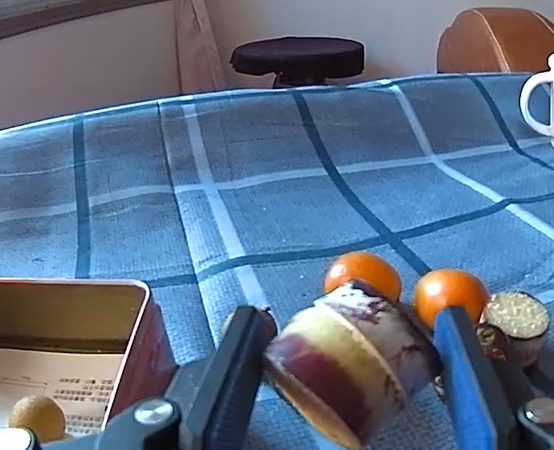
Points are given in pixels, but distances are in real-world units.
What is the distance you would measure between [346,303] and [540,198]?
322mm

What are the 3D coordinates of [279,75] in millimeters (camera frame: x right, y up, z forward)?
(-1, 650, 2076)

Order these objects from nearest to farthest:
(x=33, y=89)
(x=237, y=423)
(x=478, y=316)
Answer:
(x=237, y=423) → (x=478, y=316) → (x=33, y=89)

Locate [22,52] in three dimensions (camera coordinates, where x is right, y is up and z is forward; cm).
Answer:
(-80.9, 51.0, 131.3)

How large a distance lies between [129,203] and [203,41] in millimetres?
2119

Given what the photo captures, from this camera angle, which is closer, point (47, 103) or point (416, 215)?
point (416, 215)

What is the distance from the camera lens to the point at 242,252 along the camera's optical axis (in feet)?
1.021

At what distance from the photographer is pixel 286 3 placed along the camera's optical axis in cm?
235.3

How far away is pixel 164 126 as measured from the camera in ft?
1.376

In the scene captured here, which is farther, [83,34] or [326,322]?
[83,34]

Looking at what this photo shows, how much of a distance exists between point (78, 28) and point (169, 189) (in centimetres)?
150.9

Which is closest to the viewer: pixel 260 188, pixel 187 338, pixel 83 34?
pixel 187 338

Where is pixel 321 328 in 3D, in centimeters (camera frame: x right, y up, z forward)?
(0.9, -2.2, 10.4)

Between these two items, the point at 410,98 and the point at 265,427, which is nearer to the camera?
the point at 265,427

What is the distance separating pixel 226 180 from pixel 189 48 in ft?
6.933

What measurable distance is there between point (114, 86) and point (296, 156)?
1.667m

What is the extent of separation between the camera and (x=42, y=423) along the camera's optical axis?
17.7 centimetres

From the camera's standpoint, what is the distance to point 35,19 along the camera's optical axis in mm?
1343

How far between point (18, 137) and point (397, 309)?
0.403 meters

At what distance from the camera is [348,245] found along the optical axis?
324 millimetres

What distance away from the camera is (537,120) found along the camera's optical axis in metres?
0.474

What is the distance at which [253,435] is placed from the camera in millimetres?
194

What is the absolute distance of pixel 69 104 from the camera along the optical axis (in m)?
1.593
